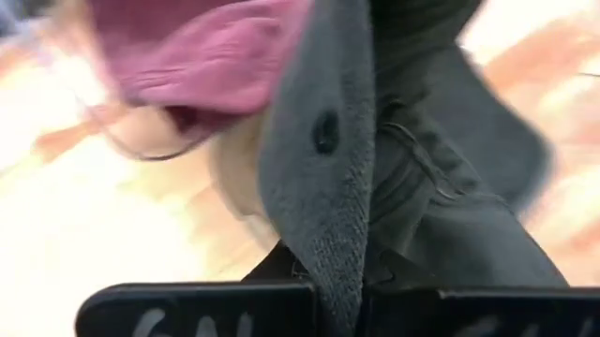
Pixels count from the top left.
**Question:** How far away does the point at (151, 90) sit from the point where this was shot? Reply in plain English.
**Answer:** From the lens, the point at (151, 90) is about 21.0 centimetres away.

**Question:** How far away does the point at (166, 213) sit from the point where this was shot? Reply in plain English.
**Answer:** From the lens, the point at (166, 213) is about 25.9 centimetres away.

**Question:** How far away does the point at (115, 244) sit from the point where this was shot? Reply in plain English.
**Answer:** From the lens, the point at (115, 244) is about 25.4 centimetres away.

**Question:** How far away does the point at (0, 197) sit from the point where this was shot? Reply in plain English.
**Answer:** From the lens, the point at (0, 197) is about 23.7 centimetres away.

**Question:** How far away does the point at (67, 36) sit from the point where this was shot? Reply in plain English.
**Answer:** From the lens, the point at (67, 36) is about 23.5 centimetres away.

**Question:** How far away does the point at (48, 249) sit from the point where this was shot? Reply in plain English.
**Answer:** From the lens, the point at (48, 249) is about 24.5 centimetres away.

